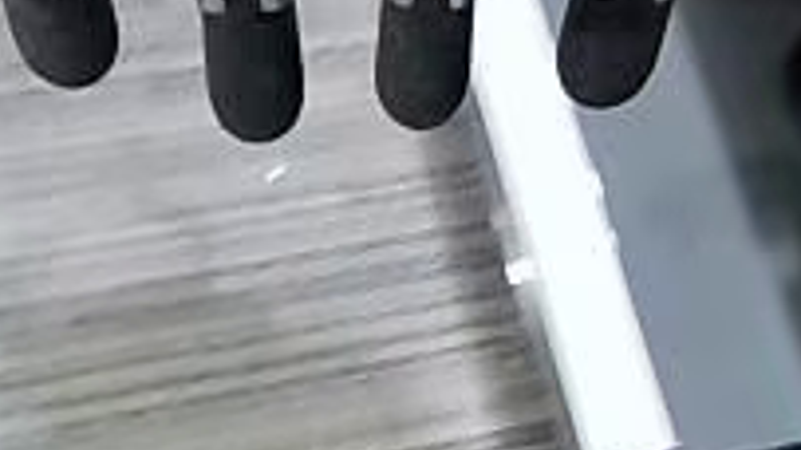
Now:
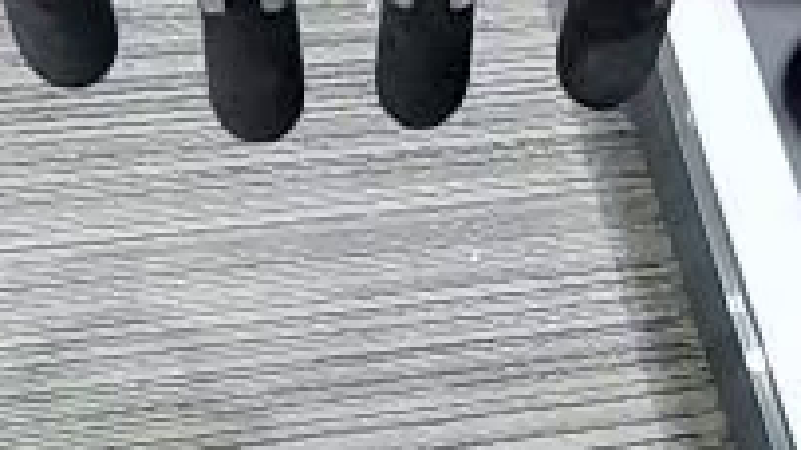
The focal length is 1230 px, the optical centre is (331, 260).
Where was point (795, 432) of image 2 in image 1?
[548, 345]
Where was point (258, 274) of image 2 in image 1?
[51, 201]
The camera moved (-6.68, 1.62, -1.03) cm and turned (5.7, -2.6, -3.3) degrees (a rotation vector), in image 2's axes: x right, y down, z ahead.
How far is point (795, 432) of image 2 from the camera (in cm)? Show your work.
Match in image 1: (548, 345)
Lens distortion: small
Corrected for the turn = (548, 345) rotated by (-5.7, 2.6, 3.3) degrees = (600, 485)
Shift in x = 600 − 795 = -195 px
Pixels from centre = 600 − 331 = 269 px
Depth = (focal length × move right − pixels from centre × move ahead) / shift = (1230 × (-6.68) − 269 × (-1.03)) / (-195) = (-8216.4 − (-277.07)) / (-195) = -7939.33 / (-195) = 40.7 cm
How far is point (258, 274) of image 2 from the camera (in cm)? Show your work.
Match in image 1: (51, 201)
Lens distortion: small
Corrected for the turn = (51, 201) rotated by (-5.7, 2.6, 3.3) degrees = (110, 309)
Shift in x = 110 − 258 = -148 px
Pixels from centre = 110 − 331 = -221 px
Depth = (focal length × move right − pixels from centre × move ahead) / shift = (1230 × (-6.68) − (-221) × (-1.03)) / (-148) = (-8216.4 − 227.63) / (-148) = -8444.03 / (-148) = 57.1 cm
